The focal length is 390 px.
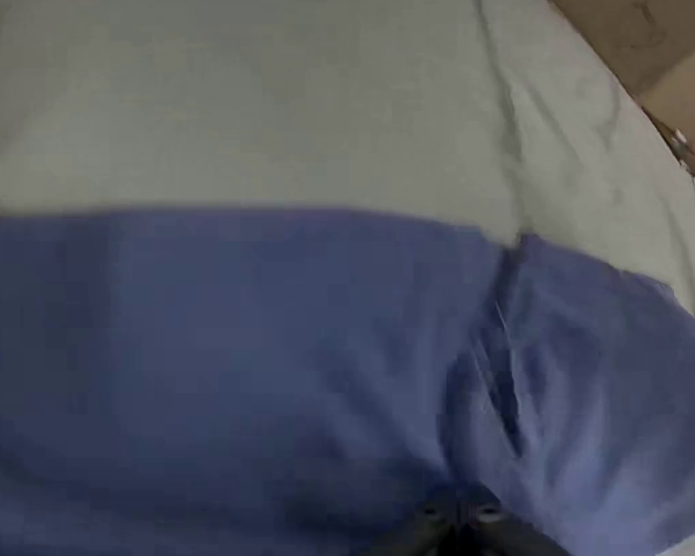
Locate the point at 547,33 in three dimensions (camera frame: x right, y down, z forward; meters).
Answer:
(0.282, -0.406, 0.483)

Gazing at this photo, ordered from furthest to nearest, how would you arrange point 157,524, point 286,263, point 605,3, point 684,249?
point 605,3 → point 684,249 → point 286,263 → point 157,524

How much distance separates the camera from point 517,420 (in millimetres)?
123

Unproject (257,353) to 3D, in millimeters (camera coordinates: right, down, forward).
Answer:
(-30, 23, 123)

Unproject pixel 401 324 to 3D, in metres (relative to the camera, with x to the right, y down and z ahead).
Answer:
(0.019, 0.016, 0.134)

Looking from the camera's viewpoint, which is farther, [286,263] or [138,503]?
[286,263]

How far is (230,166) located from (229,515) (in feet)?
0.430

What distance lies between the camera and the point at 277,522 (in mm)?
99

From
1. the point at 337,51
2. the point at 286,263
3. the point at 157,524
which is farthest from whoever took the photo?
the point at 337,51

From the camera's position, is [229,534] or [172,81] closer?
[229,534]

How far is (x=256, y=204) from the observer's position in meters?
0.155

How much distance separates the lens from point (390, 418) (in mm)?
118

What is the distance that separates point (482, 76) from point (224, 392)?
11.96 inches

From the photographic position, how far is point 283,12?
0.239m

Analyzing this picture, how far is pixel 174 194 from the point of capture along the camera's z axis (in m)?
0.147

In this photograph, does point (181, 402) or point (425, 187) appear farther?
point (425, 187)

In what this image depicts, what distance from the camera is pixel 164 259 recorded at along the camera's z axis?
5.18 inches

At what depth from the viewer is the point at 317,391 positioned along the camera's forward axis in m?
0.114

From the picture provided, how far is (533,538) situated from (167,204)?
159 mm

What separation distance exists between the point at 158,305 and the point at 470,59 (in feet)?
1.017

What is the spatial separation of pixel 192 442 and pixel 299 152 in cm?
12.9

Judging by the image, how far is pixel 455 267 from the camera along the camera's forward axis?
157mm

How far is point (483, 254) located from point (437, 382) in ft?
0.222
